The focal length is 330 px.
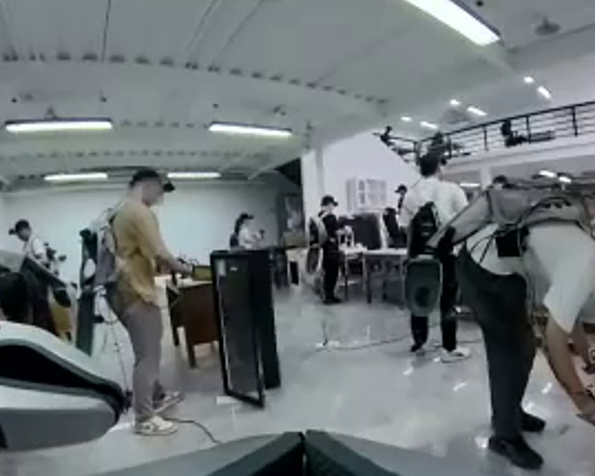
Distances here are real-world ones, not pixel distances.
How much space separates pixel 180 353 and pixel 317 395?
175.7 cm

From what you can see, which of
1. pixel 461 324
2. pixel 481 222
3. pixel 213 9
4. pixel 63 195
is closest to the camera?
pixel 481 222

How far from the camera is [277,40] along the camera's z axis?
2.897m

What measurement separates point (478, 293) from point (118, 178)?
533.4 cm

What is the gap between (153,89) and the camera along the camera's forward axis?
3.493 metres

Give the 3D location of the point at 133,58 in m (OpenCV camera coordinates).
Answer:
(-1.572, -1.739, 2.857)

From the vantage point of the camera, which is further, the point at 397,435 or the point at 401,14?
the point at 401,14

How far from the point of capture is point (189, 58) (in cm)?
305.3

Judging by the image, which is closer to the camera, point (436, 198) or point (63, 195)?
point (436, 198)

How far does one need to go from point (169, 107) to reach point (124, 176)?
1.620m

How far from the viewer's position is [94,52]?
8.518ft

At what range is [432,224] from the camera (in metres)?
2.518

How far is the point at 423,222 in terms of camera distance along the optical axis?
2554 mm

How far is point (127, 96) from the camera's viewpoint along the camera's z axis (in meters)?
3.553

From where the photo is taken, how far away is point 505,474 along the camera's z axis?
1185 mm

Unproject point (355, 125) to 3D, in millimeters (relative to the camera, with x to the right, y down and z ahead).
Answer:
(854, -1705, 4856)

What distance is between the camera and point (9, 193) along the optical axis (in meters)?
4.550

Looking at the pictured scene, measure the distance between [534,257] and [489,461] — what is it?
105.0cm

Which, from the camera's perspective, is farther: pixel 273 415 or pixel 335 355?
pixel 335 355

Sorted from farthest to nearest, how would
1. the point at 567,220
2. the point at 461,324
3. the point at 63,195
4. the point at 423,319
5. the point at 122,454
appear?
the point at 63,195 → the point at 461,324 → the point at 423,319 → the point at 122,454 → the point at 567,220

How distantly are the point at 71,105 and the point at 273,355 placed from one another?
12.240 feet

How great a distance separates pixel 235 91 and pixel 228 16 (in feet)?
4.701

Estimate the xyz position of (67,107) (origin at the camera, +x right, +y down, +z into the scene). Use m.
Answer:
(-2.817, -1.637, 3.538)
